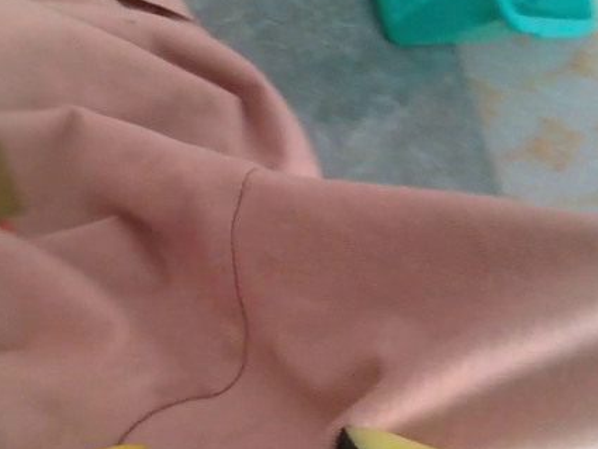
Which is nearer to us in this shot, the spot at (490, 345) or the spot at (6, 365)?

spot at (490, 345)

Between the spot at (421, 248) and the spot at (132, 92), what's closest to the camera?

spot at (421, 248)

When you look at this picture and think about how far things are from the camera, which would you say is nearer, the spot at (394, 138) or the spot at (52, 404)?

spot at (52, 404)

What's the depth of the spot at (429, 396) in this frame in mm?

98

